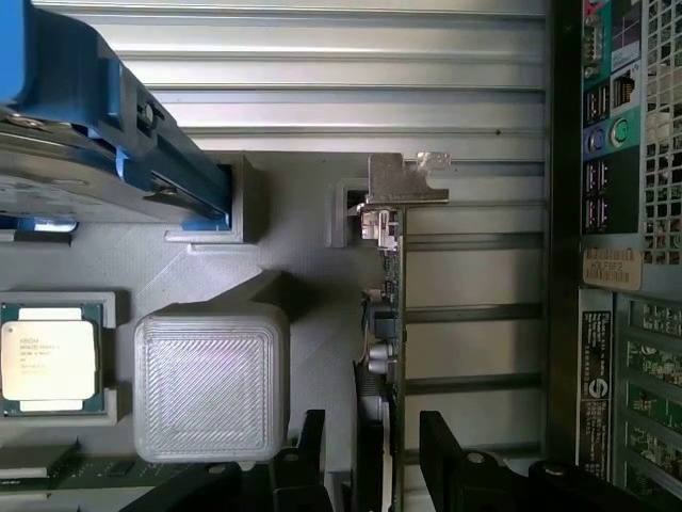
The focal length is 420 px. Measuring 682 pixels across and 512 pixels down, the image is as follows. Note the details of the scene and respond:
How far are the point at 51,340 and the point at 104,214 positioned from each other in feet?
0.230

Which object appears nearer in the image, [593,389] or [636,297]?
[636,297]

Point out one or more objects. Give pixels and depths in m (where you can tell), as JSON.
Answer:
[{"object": "gpu", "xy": [390, 277]}, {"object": "processor chip", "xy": [47, 357], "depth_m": 0.194}, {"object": "grey holder", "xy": [304, 271], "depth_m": 0.218}]

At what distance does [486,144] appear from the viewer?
22.9 cm

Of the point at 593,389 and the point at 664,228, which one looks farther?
the point at 593,389

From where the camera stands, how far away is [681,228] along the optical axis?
0.155m

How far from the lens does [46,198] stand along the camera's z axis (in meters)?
0.132

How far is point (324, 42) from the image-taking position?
22.2 cm

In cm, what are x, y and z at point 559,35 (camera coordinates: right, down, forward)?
(11.1, -11.4, 21.0)

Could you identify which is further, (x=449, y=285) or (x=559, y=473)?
(x=449, y=285)

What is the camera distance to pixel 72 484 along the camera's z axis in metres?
0.187

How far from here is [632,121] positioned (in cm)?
17.8

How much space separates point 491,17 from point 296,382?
0.732ft

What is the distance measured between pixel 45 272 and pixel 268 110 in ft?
0.458

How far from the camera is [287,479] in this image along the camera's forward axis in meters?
0.090

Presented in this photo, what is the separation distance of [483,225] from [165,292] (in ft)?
0.564

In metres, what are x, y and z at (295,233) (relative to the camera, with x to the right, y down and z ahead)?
(-0.023, -0.014, 0.218)

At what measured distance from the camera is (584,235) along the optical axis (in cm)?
21.0
